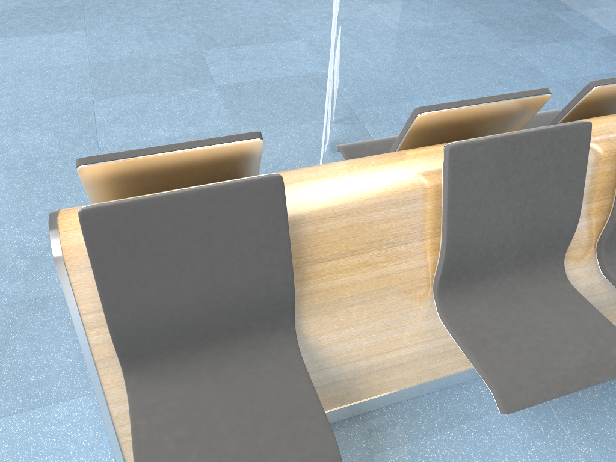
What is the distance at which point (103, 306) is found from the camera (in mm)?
1311

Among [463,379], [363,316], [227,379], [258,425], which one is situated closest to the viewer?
[258,425]

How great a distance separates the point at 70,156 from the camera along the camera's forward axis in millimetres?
2797

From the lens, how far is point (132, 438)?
4.44 feet

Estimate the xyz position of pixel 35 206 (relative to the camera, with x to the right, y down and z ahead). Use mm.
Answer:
(-1286, -118, 2516)

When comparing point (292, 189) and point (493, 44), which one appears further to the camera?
point (493, 44)

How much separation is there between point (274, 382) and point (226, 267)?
364mm

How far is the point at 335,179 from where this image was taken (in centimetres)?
151

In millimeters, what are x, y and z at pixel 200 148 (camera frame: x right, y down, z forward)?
(-286, -220, 1419)

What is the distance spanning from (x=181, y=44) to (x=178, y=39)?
0.08 m

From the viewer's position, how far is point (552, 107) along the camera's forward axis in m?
3.38

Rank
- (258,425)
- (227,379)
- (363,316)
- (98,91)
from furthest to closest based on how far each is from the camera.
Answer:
(98,91)
(363,316)
(227,379)
(258,425)

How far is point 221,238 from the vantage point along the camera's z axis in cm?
135

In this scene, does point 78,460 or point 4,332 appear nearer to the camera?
point 78,460

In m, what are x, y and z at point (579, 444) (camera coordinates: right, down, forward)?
(0.92, 0.72, 1.80)

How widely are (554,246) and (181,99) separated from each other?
233cm

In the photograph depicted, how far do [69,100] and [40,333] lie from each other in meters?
1.69

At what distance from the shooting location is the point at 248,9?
4245 mm

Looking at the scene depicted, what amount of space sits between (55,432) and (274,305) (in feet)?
2.97

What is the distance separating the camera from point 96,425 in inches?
69.9

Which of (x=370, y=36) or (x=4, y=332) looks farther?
(x=370, y=36)

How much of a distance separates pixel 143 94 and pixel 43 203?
1041 millimetres

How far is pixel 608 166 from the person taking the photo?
5.79 ft
